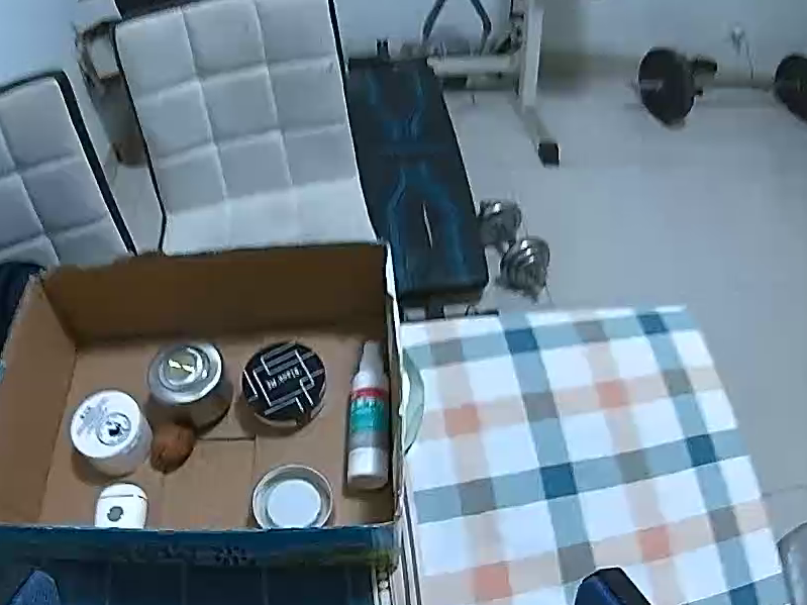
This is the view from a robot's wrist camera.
Question: To centre the open cardboard box seen at column 17, row 375 in a zoomed-in view, which direction should the view window pan, left or right?
Answer: left

Question: Suppose the image is rotated so its right edge becomes the top edge. Would the black-lidded jar seen at column 285, row 382 be above or below the white jar seen at column 110, row 432?
Answer: above

Question: If the white jar seen at column 110, row 432 must leave the photo by the nearest side, which way does it travel, left or right?
Answer: left

Question: If the camera rolled a full turn around its lens axis, which side of the image would the open cardboard box seen at column 17, row 375 be on, left or right?
Answer: left

